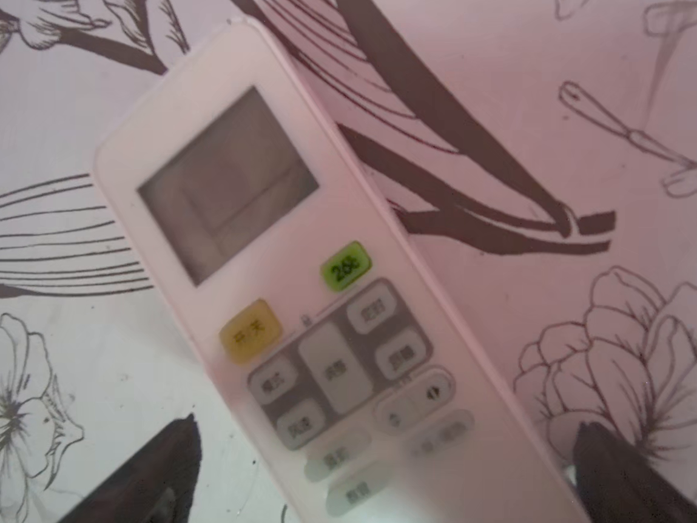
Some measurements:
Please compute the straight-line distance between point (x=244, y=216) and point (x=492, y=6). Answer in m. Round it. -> 0.07 m.
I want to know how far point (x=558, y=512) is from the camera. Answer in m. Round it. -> 0.08 m.
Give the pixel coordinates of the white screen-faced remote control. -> (x=327, y=300)
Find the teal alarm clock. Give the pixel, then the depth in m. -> I don't see any teal alarm clock in this image.
